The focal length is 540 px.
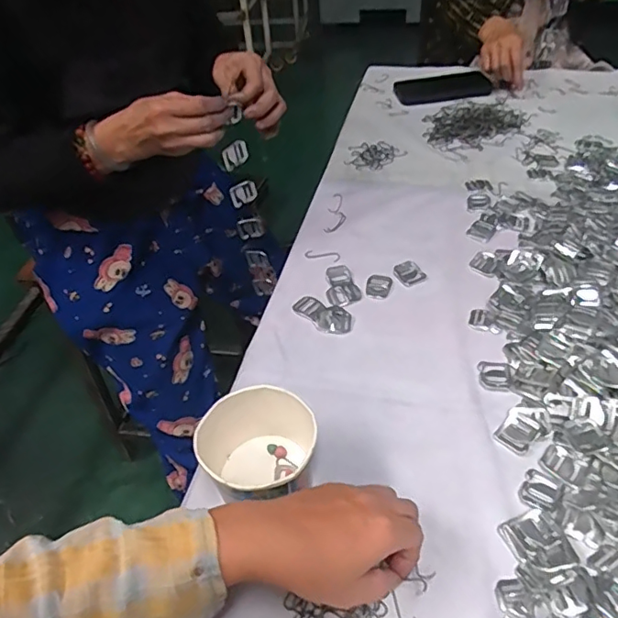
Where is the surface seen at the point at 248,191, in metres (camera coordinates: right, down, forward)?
(-0.079, -0.155, 0.704)

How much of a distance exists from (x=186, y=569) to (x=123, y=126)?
0.468m

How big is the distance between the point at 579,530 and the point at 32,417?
4.937 ft

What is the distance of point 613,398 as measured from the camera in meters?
0.479

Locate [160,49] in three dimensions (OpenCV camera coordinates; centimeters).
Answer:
(-19.7, -34.5, 71.3)

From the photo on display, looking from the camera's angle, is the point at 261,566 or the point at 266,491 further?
the point at 266,491

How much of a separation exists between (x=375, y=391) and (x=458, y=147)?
0.496m

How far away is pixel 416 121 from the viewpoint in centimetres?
92.4

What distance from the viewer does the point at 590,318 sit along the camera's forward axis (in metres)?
0.546

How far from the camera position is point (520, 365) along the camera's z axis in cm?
52.9

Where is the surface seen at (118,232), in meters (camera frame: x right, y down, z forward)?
(-0.277, -0.111, 0.779)

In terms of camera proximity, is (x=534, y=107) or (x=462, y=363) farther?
(x=534, y=107)

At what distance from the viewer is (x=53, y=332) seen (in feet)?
5.340

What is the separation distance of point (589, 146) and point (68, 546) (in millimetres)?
851

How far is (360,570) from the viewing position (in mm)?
339

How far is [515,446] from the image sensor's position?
47.3 cm

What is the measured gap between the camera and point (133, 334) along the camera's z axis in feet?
2.638

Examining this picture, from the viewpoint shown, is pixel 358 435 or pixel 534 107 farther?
pixel 534 107

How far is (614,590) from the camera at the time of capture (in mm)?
373

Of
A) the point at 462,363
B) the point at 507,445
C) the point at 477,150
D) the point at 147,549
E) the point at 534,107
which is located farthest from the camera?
the point at 534,107

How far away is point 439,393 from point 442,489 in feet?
0.332

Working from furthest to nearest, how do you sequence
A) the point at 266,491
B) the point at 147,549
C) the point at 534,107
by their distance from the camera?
the point at 534,107, the point at 266,491, the point at 147,549

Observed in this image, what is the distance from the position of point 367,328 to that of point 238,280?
1.305 feet
